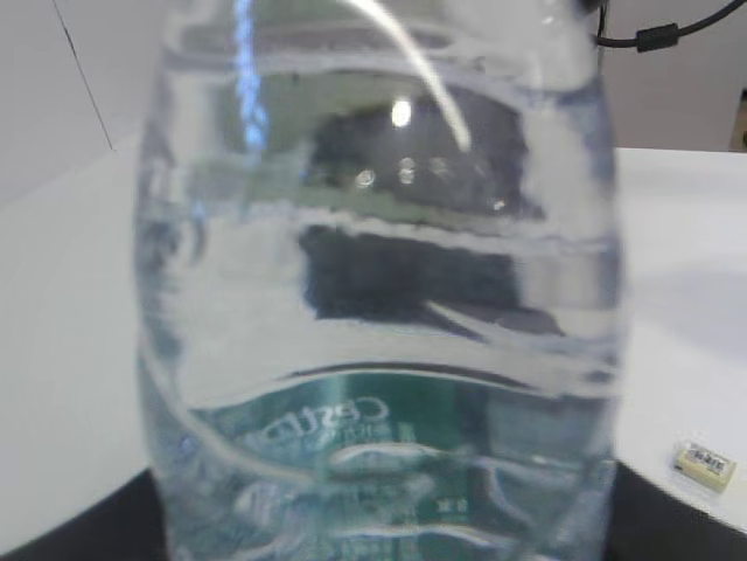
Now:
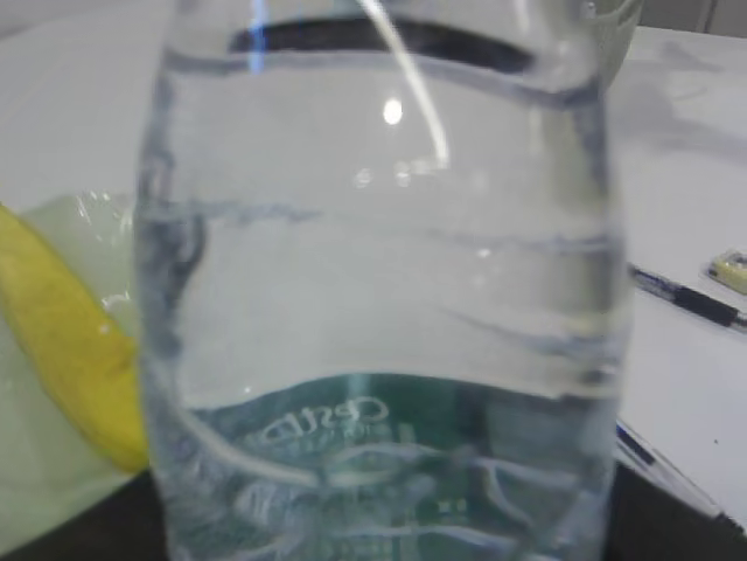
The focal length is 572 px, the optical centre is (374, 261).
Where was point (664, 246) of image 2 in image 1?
[635, 438]
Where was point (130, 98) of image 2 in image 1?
[113, 332]
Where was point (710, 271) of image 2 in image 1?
[678, 467]
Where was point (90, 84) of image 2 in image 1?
[68, 318]
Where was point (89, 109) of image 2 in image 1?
[77, 354]
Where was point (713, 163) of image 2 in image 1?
[652, 323]
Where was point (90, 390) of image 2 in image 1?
out of view
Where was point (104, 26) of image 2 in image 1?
[58, 230]
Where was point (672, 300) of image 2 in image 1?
hidden
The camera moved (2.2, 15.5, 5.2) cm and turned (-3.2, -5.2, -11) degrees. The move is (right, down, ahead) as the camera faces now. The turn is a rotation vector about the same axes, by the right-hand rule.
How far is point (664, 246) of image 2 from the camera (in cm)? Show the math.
Match in image 1: (635, 438)
Lens distortion: small
Without the rotation = (635, 438) rotated by (3.2, 5.2, 11) degrees = (657, 463)
Parallax in y = 463 - 246 = 217 px
Pixels from centre = 463 - 261 = 202 px
Depth = (focal length * move down - pixels from centre * move ahead) / parallax = (572 * 15.5 - 202 * 5.2) / 217 = (8866 - 1050.4) / 217 = 7815.6 / 217 = 36.0 cm
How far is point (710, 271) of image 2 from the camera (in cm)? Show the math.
Match in image 1: (678, 467)
Lens distortion: small
Without the rotation = (678, 467) rotated by (3.2, 5.2, 11) degrees = (696, 501)
Parallax in y = 501 - 271 = 230 px
Pixels from centre = 501 - 261 = 240 px
Depth = (focal length * move down - pixels from centre * move ahead) / parallax = (572 * 15.5 - 240 * 5.2) / 230 = (8866 - 1248) / 230 = 7618 / 230 = 33.1 cm
